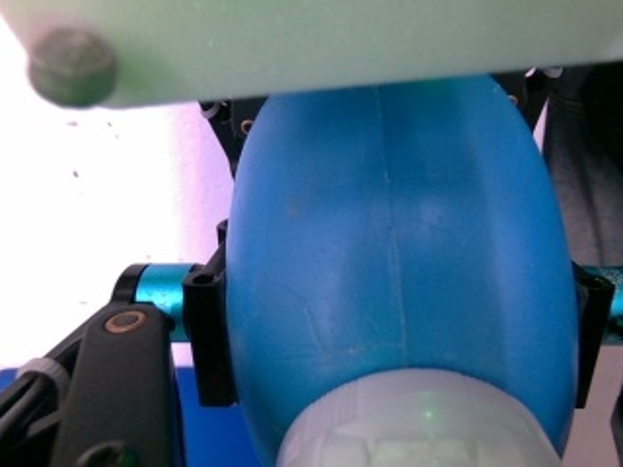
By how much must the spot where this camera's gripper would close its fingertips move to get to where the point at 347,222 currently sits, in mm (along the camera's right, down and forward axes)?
(-12, -9, -46)

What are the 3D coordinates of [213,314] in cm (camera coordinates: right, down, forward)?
(-1.9, 1.5, 8.2)

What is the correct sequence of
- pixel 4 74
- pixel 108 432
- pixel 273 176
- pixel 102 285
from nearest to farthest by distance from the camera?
1. pixel 108 432
2. pixel 273 176
3. pixel 4 74
4. pixel 102 285

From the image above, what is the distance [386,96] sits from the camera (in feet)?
0.23

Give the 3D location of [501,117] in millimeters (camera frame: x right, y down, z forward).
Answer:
(32, -20, 69)

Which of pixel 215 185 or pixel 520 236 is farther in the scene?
pixel 215 185

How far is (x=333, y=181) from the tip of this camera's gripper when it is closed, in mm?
49

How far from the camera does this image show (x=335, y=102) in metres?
0.07

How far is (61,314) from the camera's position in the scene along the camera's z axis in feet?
1.04

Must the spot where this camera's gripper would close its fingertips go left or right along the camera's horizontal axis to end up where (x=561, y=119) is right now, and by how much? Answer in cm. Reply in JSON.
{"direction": "right", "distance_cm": 20.4}

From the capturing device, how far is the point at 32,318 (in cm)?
31.9

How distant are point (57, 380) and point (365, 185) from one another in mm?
58

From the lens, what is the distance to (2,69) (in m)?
0.26

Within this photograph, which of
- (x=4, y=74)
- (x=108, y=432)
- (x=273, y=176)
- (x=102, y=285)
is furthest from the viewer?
(x=102, y=285)

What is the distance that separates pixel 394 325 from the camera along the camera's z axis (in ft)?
0.20

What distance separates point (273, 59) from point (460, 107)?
0.131 feet

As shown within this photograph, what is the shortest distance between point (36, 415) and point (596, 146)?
0.42 m

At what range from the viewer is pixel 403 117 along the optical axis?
2.69 inches

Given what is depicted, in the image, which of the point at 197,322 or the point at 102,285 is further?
the point at 102,285

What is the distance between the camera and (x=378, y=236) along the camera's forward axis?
0.07 metres

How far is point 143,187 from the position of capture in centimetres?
27.9

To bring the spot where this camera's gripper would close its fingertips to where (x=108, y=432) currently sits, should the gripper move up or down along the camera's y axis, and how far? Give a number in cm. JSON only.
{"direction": "down", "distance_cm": 1.7}

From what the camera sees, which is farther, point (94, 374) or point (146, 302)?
point (146, 302)

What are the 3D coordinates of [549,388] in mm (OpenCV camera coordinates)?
(37, 24, 62)

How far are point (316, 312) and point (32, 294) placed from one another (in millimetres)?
320

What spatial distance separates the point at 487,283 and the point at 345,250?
0.073 feet
